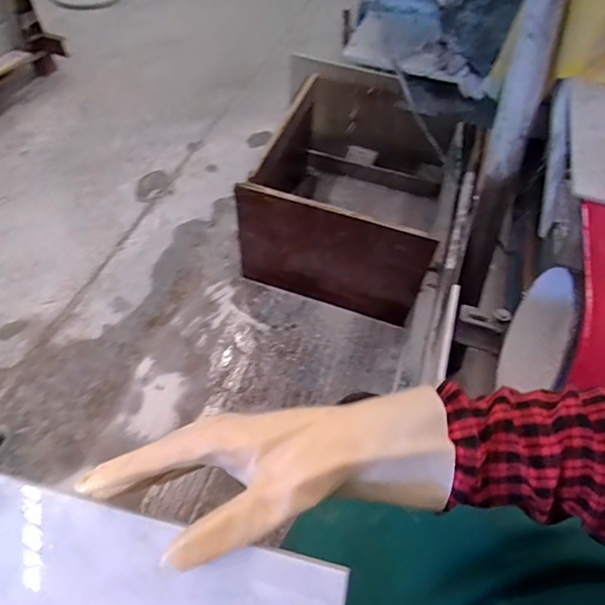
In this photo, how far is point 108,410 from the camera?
122.4 cm

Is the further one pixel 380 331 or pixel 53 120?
pixel 53 120

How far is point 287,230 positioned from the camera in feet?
4.160

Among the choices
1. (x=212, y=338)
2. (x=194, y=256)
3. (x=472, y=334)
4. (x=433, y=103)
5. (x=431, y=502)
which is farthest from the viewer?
(x=194, y=256)

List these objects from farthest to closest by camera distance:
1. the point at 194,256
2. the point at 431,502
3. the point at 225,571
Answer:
the point at 194,256
the point at 431,502
the point at 225,571

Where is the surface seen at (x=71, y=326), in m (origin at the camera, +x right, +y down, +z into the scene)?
(-0.733, 0.075, 1.407)

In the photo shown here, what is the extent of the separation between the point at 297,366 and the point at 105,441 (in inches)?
22.03

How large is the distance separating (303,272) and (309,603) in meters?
1.188

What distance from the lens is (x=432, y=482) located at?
0.955ft

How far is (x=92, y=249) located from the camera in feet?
5.160

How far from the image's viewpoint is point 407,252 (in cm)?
116.7

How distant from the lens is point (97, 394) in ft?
4.097

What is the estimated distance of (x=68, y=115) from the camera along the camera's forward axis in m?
2.007

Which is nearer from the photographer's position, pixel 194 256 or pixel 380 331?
pixel 380 331

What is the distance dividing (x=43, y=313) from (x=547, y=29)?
1.532 meters

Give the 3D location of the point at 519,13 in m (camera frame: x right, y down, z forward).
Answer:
(0.420, -0.559, 0.861)

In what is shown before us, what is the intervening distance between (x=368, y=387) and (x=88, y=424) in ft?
2.607

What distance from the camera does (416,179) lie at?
1.821 meters

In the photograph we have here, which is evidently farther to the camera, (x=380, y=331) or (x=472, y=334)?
(x=380, y=331)

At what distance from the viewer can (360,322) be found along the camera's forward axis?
139.8 cm

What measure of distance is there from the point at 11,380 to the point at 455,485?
1.357 m

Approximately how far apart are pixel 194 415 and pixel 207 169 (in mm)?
1123

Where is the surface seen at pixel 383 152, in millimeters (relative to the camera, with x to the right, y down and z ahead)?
(329, -606, 1798)
